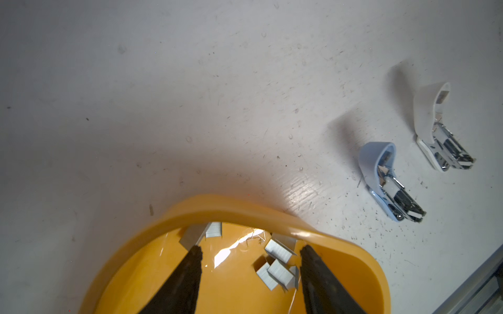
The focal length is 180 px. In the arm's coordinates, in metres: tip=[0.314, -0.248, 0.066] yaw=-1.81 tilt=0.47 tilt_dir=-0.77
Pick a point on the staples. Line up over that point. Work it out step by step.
Staples: at (281, 274)
Going straight down, the gripper lands at: (232, 214)
Gap right in the picture ≈ 0.041 m
Gap up in the picture ≈ -0.050 m
Picture right, in the arm's axes = (cos(yaw), sin(yaw)) = (cos(-1.81), sin(-1.81)) = (-0.237, -0.972)
Picture up, in the arm's axes = (-sin(yaw), cos(yaw)) = (0.972, -0.237)
Move = gap right * picture right + gap up * picture up = 0.041 * (-0.237, -0.972) + (-0.050) * (0.972, -0.237) = (-0.058, -0.028) m
Target = tip + move = (0.314, -0.248) + (-0.058, -0.028) = (0.256, -0.276) m
Distance to move = sqrt((-0.058)^2 + (-0.028)^2) = 0.064 m
Already lined up (within 0.02 m)? 0.064 >= 0.02, so no
